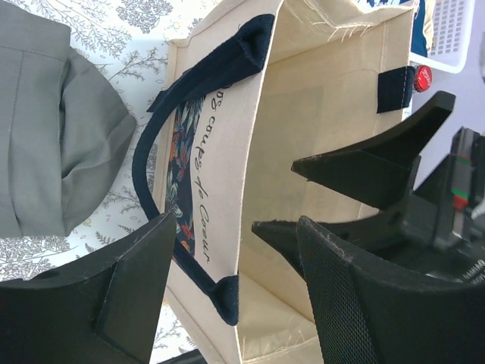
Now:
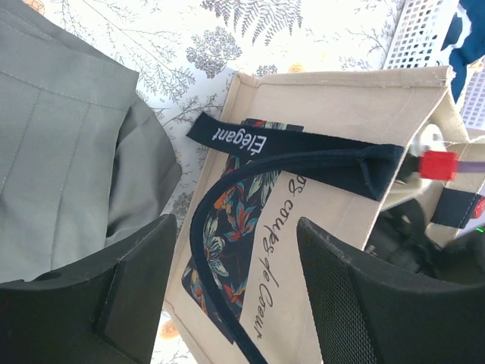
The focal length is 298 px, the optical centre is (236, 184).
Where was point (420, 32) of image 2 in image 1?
out of view
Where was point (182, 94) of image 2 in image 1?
[121, 50]
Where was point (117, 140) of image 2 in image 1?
[61, 88]
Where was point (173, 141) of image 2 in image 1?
[121, 94]
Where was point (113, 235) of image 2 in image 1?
[68, 175]
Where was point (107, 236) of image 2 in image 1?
[63, 176]
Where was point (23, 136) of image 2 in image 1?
out of view
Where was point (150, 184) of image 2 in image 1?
[99, 126]
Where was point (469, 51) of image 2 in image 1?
out of view
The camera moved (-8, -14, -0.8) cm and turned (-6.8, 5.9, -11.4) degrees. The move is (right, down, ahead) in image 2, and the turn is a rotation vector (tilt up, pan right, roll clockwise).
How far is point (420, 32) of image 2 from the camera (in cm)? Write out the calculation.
In image 1: out of view, so can't triangulate
Depth ~ 47.1 cm
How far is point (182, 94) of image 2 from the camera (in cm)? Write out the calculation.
In image 1: (121, 50)
Lens distortion: small
Without the rotation = (121, 50) rotated by (6.8, -5.9, 11.4) degrees = (111, -29)
Shift in y = -29 - 94 = -123 px
Pixels from centre = -29 - 184 = -213 px
Depth = (focal length * move down - pixels from centre * move ahead) / shift = (298 * (-14) - (-213) * (-0.8)) / (-123) = (-4172 - 170.4) / (-123) = -4342.4 / (-123) = 35.3 cm
